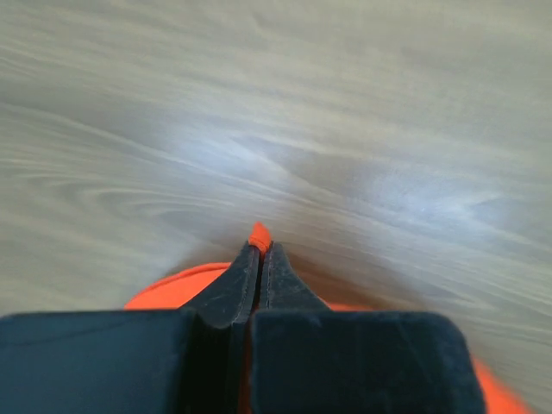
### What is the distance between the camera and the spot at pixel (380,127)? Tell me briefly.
Close to 10.1 in.

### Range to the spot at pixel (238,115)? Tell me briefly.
Close to 10.4 in.

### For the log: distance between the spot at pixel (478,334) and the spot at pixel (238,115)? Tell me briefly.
I'd say 10.2 in.

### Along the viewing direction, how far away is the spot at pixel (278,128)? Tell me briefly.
Somewhere near 10.3 in.

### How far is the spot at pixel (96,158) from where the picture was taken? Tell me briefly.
10.9 in, roughly.

